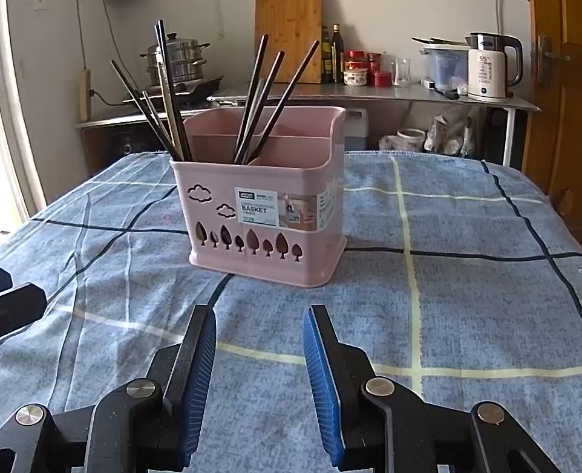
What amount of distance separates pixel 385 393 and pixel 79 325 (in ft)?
0.934

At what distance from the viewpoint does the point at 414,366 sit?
234mm

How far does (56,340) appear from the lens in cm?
25.8

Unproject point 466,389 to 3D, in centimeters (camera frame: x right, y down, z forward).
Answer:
(11.7, 9.9, 21.0)

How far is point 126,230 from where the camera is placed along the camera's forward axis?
1.405ft

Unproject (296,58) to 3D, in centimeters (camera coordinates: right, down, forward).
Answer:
(3.6, -75.8, 147.1)

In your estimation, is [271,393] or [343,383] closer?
[343,383]

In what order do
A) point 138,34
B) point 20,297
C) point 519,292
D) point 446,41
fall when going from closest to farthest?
point 20,297 < point 519,292 < point 446,41 < point 138,34

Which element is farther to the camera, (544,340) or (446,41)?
(446,41)

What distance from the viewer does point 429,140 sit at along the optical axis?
4.817 feet

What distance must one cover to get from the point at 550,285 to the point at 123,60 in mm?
1898

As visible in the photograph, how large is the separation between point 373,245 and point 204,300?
17.5cm

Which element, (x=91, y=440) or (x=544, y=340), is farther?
(x=544, y=340)

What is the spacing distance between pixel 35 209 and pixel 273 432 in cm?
153.1

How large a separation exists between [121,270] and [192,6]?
1629mm

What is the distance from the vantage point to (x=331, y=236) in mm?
332

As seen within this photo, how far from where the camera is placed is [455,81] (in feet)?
4.112

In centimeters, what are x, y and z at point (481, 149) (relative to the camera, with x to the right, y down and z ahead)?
(84.3, -37.2, 145.5)

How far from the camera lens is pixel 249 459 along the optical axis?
0.182 meters

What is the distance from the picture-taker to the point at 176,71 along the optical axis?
1345 mm

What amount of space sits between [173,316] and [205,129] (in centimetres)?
18.9

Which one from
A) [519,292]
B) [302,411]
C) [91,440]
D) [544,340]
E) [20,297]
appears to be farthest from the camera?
[519,292]

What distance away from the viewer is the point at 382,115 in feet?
5.118
